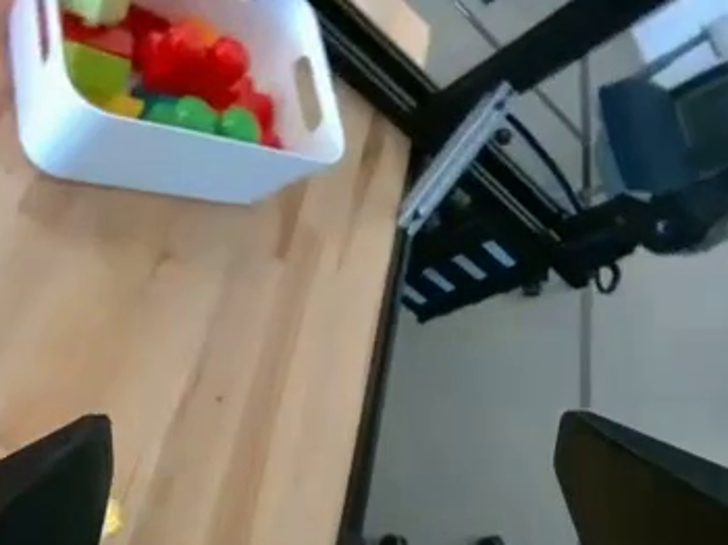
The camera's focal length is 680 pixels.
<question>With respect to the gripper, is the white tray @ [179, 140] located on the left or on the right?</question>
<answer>left</answer>
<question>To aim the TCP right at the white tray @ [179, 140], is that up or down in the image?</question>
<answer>up</answer>
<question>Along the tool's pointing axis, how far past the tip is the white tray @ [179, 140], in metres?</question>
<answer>0.292 meters</answer>
